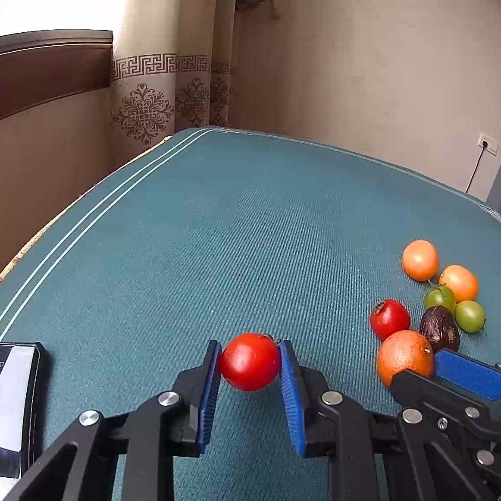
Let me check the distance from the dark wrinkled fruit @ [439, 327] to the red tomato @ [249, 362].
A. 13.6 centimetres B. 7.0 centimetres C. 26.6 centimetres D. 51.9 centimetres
A.
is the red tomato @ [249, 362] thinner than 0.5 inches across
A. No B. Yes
A.
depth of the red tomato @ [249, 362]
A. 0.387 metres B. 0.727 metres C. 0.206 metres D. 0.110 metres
D.
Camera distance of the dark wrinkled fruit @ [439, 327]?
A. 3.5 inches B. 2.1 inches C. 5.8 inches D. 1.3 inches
C.
